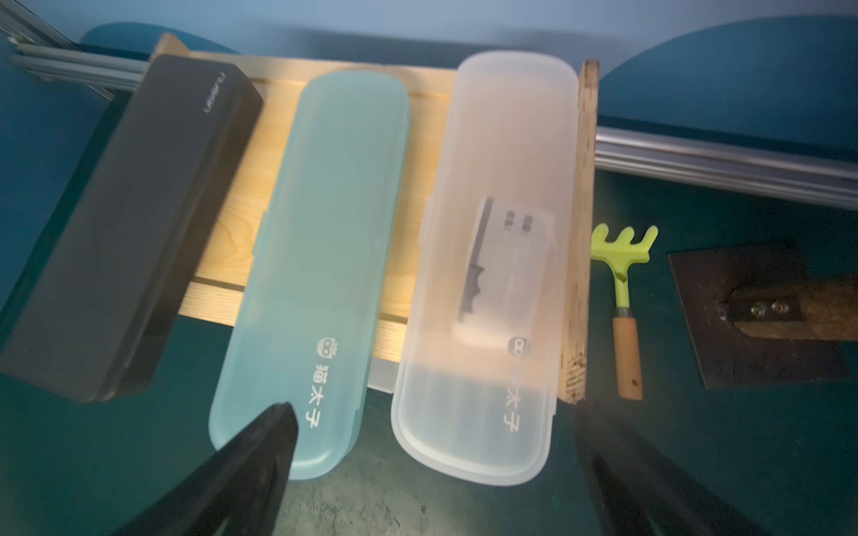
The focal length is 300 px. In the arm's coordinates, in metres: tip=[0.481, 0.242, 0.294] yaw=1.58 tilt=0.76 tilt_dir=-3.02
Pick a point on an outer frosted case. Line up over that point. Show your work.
Outer frosted case: at (475, 397)
Going straight down, the gripper lands at: (441, 401)
Offset right in the picture: about 0.017 m
Offset up in the picture: about 0.002 m
Picture right, in the arm's axes = (cos(yaw), sin(yaw)) = (cos(1.58), sin(1.58)) = (-0.009, 1.000)
Picture up, in the arm's axes = (-sin(yaw), cos(yaw)) = (-1.000, -0.009)
Move = offset right * picture right + offset up * picture up = 0.017 * (-0.009, 1.000) + 0.002 * (-1.000, -0.009) = (-0.002, 0.017) m
Goal = tip + move = (0.481, 0.242) + (-0.002, 0.017) = (0.479, 0.259) m
Distance to move = sqrt((-0.002)^2 + 0.017^2) = 0.017 m
Lined up before the move (within 0.02 m)? 0.017 < 0.02, so yes
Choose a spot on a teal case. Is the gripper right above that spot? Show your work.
Teal case: at (299, 352)
Going straight down, the gripper lands at: (441, 401)
Offset right in the picture: about -0.074 m
Offset up in the picture: about 0.021 m
Picture right, in the arm's axes = (cos(yaw), sin(yaw)) = (cos(1.58), sin(1.58)) = (-0.009, 1.000)
Picture up, in the arm's axes = (-sin(yaw), cos(yaw)) = (-1.000, -0.009)
Move = offset right * picture right + offset up * picture up = -0.074 * (-0.009, 1.000) + 0.021 * (-1.000, -0.009) = (-0.020, -0.074) m
Goal = tip + move = (0.481, 0.242) + (-0.020, -0.074) = (0.461, 0.168) m
Distance to move = sqrt((-0.020)^2 + (-0.074)^2) = 0.077 m
Lined up (within 0.02 m)? 0.077 >= 0.02, so no
